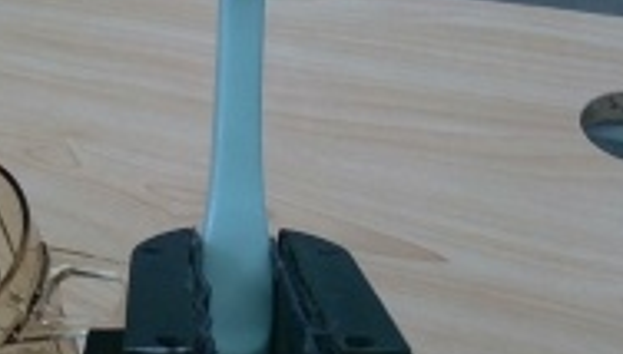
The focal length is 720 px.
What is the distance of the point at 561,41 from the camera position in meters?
0.401

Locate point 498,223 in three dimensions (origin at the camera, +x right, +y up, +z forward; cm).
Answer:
(7.4, -2.0, 31.2)

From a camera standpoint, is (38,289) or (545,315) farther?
(545,315)

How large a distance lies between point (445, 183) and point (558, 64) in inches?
4.02

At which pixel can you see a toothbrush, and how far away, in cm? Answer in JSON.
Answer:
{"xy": [236, 97], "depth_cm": 10.1}

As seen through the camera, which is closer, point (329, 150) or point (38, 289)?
point (38, 289)

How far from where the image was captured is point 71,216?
31.3 centimetres

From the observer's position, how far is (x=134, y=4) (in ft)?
1.443

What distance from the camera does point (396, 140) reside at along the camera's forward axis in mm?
349

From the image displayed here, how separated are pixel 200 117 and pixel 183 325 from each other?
29.0 cm

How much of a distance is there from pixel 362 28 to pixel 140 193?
164 mm

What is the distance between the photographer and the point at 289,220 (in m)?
0.312

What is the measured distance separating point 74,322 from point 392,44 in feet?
0.741

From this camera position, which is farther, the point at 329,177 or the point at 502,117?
the point at 502,117

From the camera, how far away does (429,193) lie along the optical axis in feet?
1.064

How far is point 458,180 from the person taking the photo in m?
0.330

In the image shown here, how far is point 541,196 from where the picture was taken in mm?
323

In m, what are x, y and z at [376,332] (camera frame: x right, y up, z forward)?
(0.007, -0.017, 0.080)
